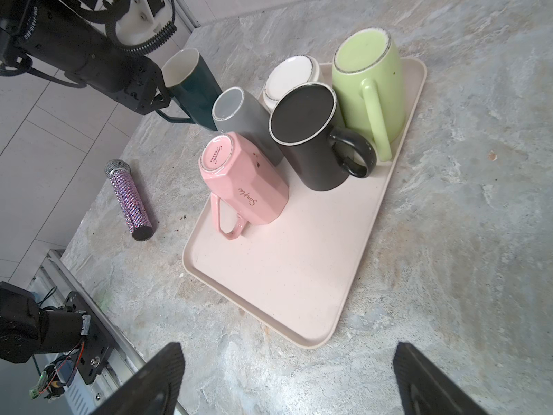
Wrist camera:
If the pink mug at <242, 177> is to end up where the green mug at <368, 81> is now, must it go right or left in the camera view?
Right
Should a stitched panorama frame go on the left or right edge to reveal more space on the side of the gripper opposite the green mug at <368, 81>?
Left
